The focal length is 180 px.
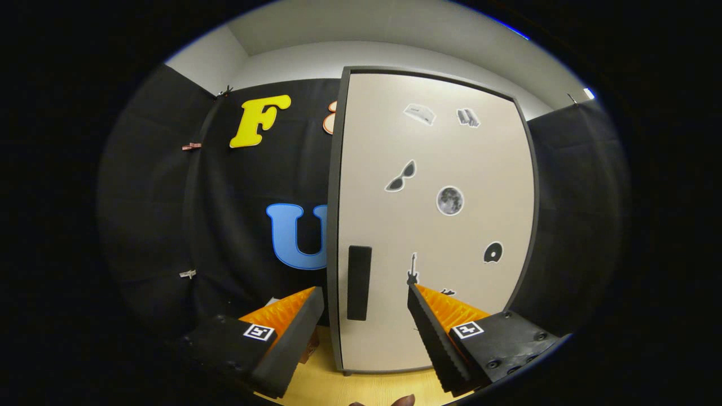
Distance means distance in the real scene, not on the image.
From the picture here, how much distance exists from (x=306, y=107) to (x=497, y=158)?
0.769 metres

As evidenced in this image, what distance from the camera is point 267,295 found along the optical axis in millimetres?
662

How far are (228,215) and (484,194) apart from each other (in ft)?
2.831

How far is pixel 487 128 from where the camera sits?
241 mm

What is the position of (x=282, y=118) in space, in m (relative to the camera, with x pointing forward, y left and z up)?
(0.662, 0.364, 0.463)

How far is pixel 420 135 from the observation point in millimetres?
249

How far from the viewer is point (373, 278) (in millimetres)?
260

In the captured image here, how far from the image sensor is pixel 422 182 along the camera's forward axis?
0.252 m

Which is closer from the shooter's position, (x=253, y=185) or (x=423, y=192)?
(x=423, y=192)

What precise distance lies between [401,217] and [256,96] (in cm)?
98.9

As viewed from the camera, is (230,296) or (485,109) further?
(230,296)

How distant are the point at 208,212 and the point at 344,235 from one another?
748 millimetres

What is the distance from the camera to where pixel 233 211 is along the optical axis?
2.106 feet

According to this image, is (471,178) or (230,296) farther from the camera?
(230,296)

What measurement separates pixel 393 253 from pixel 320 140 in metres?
0.614

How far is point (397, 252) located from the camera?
0.846 feet

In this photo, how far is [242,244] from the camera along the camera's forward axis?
643 mm

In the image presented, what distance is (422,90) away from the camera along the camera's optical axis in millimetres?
244

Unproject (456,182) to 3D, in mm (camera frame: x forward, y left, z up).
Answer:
(250, -136, 47)

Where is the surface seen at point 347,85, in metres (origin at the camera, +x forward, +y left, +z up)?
(0.250, 0.032, 0.247)

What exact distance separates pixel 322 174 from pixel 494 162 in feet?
1.908
